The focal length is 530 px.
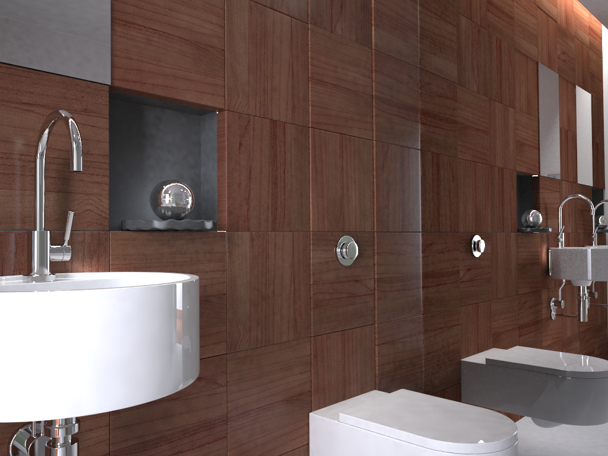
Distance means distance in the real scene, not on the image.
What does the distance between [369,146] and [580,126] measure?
658 mm

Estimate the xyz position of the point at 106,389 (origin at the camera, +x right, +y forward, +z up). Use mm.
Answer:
(-267, 712, -218)

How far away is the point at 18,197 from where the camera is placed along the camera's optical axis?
1.02m

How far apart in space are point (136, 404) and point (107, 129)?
2.12ft

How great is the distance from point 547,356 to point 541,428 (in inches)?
9.3

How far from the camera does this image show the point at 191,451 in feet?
4.21

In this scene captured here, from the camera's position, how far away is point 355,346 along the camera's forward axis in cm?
174

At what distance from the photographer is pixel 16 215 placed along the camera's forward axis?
1.01 metres

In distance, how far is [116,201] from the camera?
50.4 inches

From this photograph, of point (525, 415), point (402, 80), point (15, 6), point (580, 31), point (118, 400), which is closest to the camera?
point (118, 400)

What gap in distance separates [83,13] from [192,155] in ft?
1.46

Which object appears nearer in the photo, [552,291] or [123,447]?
[123,447]

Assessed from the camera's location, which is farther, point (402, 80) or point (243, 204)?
point (402, 80)

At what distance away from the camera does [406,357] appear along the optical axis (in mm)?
1936

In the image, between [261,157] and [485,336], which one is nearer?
[261,157]

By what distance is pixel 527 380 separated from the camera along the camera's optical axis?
1.74 meters

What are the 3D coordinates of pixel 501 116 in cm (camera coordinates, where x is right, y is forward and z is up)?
(68, 181, 39)

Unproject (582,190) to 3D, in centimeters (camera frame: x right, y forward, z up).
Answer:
(86, 163, 11)

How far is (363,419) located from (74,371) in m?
0.94

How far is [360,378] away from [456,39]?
1.26 m

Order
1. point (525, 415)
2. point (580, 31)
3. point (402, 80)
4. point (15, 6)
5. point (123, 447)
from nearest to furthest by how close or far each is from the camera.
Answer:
point (15, 6) → point (123, 447) → point (580, 31) → point (525, 415) → point (402, 80)

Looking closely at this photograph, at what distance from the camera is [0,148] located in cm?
100

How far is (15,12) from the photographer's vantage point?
3.33 ft
